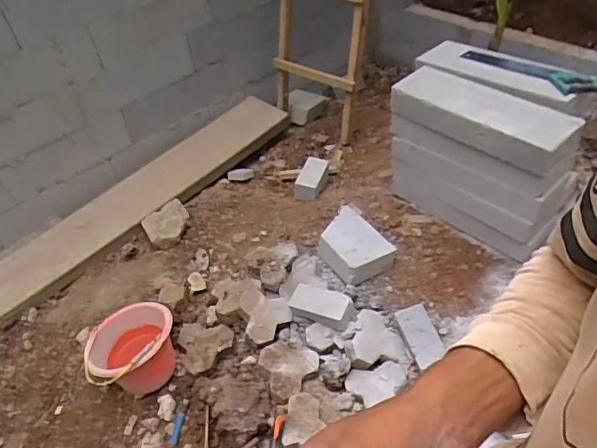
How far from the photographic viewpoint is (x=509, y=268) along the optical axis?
1718mm

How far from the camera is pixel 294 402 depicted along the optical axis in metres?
1.468

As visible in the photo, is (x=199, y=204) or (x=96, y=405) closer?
(x=96, y=405)

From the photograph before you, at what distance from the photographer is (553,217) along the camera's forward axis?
179.5 centimetres

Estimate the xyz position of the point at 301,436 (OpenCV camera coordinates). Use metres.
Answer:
(0.009, 0.598, 1.384)

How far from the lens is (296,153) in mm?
2458

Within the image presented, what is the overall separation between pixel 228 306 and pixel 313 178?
0.726 metres

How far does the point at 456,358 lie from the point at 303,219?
5.526 ft

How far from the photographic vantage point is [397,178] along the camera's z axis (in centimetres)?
201.4

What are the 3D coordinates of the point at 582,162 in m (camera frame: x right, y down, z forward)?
(1.328, -0.286, 2.305)

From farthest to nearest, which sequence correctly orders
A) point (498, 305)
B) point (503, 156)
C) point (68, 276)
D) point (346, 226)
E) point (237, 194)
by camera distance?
point (237, 194), point (68, 276), point (346, 226), point (503, 156), point (498, 305)

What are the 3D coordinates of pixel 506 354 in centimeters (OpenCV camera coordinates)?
(14.7, 9.2, 34.9)

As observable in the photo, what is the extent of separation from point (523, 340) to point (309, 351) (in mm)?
1276

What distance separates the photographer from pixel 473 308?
1652 millimetres

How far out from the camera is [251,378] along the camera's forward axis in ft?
5.198

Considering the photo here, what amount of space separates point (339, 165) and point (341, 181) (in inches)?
4.77

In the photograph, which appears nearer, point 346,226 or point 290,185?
point 346,226

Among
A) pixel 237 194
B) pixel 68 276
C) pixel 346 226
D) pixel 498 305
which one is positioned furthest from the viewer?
pixel 237 194

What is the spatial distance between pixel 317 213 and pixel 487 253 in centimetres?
67.8

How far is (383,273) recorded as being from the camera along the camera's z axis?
177.8cm

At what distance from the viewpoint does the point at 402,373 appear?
5.097 ft

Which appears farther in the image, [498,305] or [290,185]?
[290,185]

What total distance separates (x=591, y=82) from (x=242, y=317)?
4.769 ft
